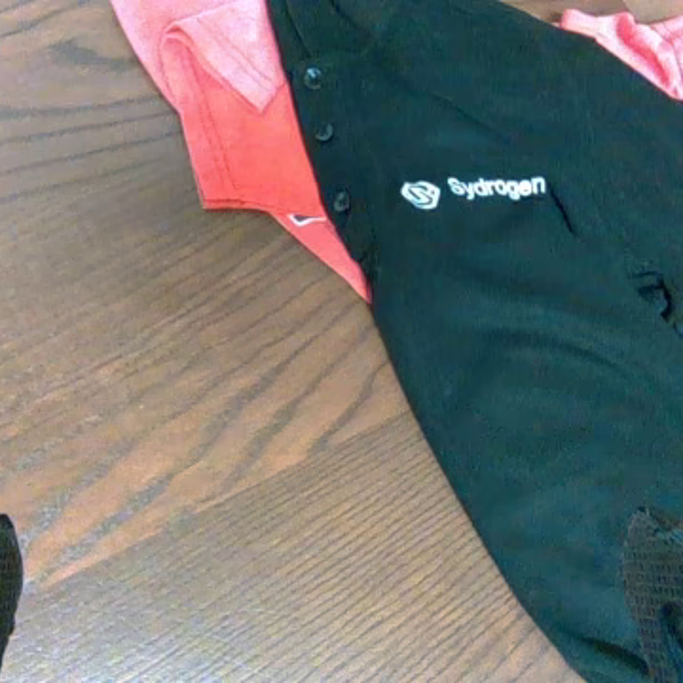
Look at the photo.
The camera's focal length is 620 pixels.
Input: Q: lateral offset of the black polo shirt at x=558, y=221 from the end effector's fingertips. Measure in inches. Return JSON. Use signs: + is right.
Output: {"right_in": 5.5}
